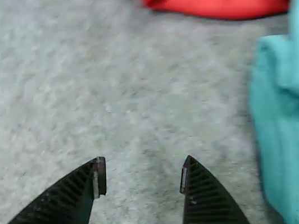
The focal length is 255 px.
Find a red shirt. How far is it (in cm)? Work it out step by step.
Position in the image: (216, 2)
Edges: (143, 4), (289, 4)
Apparent span = 289 − 143 = 146 px
Actual span ≈ 8.7 cm
Depth = focal length × actual span ÷ apparent span = 255 × 8.7 ÷ 146 = 15.2 cm
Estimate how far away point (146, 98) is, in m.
0.17
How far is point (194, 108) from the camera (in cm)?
16.8
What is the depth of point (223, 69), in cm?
16.5
